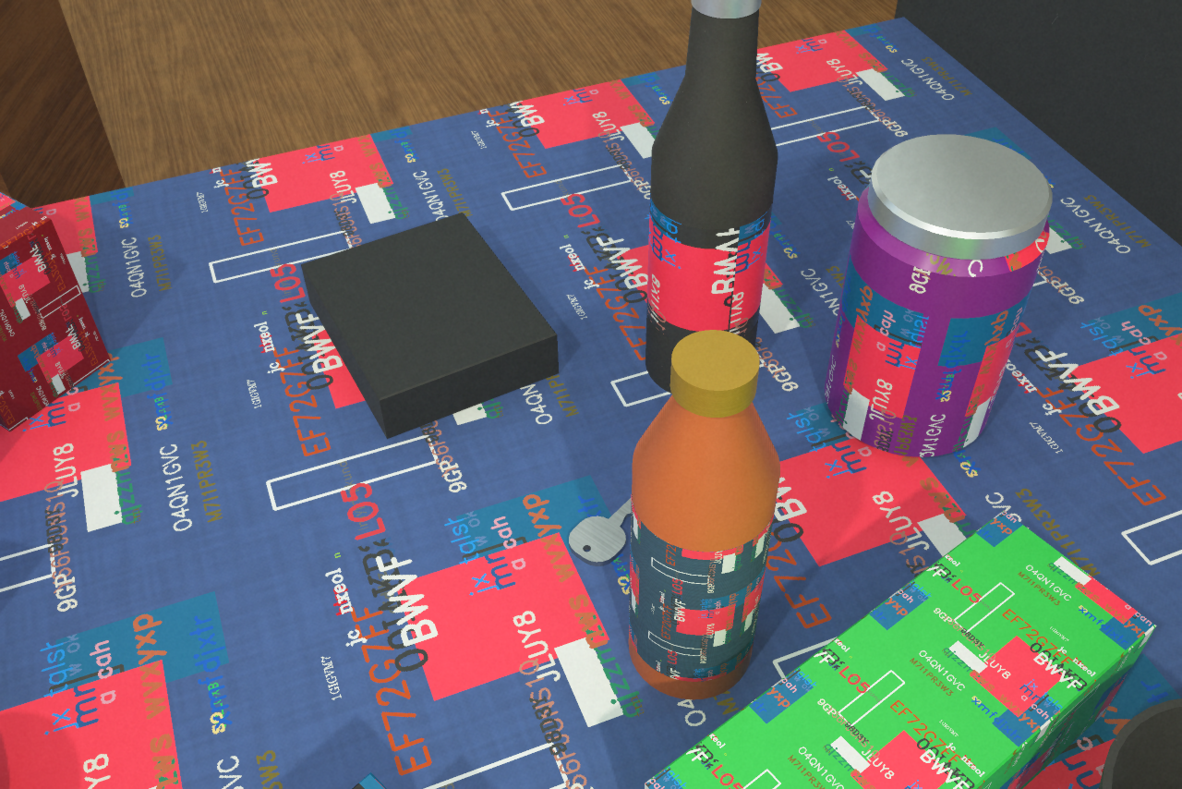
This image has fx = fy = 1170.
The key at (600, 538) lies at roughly 0.563 metres from the camera.
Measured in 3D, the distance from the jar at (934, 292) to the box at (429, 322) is 0.266 metres.
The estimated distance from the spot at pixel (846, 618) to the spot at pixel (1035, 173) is 0.220 metres.
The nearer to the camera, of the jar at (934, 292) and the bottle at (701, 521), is the bottle.
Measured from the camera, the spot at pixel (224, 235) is 0.738 metres away.
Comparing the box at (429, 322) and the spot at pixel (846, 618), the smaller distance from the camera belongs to the spot at pixel (846, 618).
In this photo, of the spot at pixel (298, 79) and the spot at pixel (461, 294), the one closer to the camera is the spot at pixel (461, 294).
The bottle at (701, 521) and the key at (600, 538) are 0.151 metres apart.
